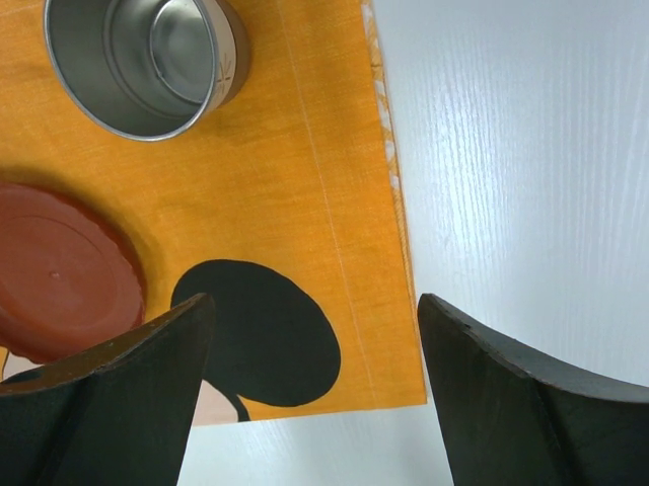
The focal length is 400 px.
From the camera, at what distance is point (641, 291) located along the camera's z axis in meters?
0.294

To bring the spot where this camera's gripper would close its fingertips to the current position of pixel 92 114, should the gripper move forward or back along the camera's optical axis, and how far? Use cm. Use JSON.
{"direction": "forward", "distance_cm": 3.7}

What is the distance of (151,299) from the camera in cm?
32.9

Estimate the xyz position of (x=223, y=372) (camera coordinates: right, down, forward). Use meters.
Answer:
(-0.092, 0.114, 0.360)

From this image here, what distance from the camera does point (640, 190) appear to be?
0.261 m

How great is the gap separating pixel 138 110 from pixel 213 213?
0.094 metres

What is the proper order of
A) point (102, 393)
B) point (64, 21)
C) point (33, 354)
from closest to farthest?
point (102, 393), point (64, 21), point (33, 354)

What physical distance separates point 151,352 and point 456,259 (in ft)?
0.801

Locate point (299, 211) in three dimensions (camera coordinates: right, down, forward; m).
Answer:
(-0.018, -0.025, 0.284)

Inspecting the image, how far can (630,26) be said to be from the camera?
22.2 cm

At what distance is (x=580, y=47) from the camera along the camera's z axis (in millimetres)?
228

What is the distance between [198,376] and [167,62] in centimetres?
20.4

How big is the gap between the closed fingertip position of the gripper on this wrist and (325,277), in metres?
0.157

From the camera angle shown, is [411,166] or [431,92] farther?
[411,166]

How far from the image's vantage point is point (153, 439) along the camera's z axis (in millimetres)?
97

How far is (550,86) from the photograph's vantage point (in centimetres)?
23.8

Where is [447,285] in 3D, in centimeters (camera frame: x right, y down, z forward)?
(9.5, 3.0, 30.4)

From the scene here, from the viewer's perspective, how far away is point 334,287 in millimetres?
309

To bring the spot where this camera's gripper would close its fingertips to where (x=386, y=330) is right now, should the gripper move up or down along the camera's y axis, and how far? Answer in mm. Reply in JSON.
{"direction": "down", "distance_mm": 49}

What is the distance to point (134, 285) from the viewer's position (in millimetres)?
318

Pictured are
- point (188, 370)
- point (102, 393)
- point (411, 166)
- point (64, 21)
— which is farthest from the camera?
point (411, 166)

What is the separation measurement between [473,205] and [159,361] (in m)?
0.234

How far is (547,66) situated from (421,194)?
0.346 feet

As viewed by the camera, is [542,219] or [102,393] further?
[542,219]

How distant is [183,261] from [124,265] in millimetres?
46

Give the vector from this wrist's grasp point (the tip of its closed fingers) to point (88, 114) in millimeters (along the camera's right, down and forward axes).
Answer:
(-108, -82, 37)

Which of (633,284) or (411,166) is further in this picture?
(633,284)
